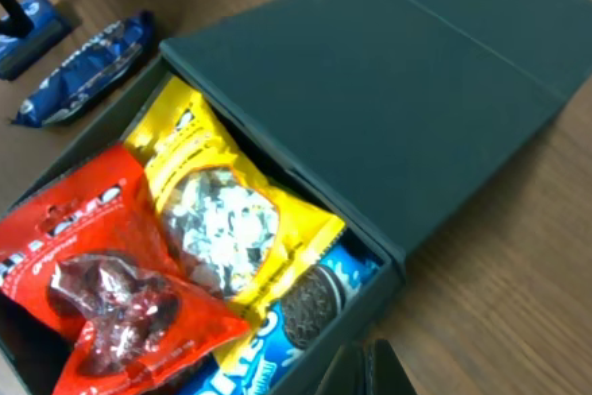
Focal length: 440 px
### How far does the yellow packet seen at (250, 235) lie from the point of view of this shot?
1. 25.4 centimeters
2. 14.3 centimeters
1

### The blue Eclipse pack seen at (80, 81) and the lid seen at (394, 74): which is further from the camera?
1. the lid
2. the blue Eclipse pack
2

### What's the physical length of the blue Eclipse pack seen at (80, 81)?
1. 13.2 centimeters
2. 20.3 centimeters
1

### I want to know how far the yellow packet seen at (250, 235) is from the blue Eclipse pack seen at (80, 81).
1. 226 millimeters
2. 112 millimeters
1

